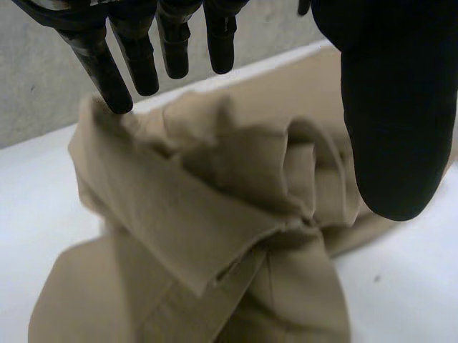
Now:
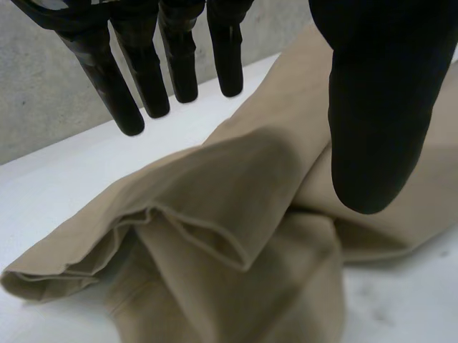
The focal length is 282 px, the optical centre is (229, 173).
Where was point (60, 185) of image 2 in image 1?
[57, 173]
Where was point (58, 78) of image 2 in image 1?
[65, 67]
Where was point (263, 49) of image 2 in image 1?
[271, 48]
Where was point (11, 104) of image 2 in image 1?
[19, 89]
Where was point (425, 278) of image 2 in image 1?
[375, 295]
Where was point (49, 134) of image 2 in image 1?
[55, 120]
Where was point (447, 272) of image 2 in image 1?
[397, 292]
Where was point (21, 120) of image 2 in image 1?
[28, 105]
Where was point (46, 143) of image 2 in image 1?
[51, 128]
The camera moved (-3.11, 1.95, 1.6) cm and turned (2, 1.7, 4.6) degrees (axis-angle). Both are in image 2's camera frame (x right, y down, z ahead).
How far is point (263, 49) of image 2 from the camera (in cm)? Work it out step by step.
Match in image 1: (271, 48)
Lens distortion: small
With the camera's turn undone = (271, 48) rotated by (-2, -1.7, -4.6) degrees = (252, 57)
Shift in x = 252 - 263 = -11 px
Pixels from centre = 252 - 229 = 23 px
Depth = (focal length · move right - pixels from centre · move ahead) / shift = (282 · (-3.11) - 23 · 1.6) / (-11) = (-877.02 - 36.8) / (-11) = -913.82 / (-11) = 83.1 cm
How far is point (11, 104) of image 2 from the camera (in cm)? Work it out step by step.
Match in image 1: (19, 89)
Lens distortion: small
With the camera's turn undone = (19, 89) rotated by (-2, -1.7, -4.6) degrees = (2, 115)
Shift in y = 115 - 104 = 11 px
Pixels from centre = 115 - 173 = -58 px
Depth = (focal length · move down - pixels from centre · move ahead) / shift = (282 · 1.95 - (-58) · 1.6) / 11 = (549.9 - (-92.8)) / 11 = 642.7 / 11 = 58.4 cm
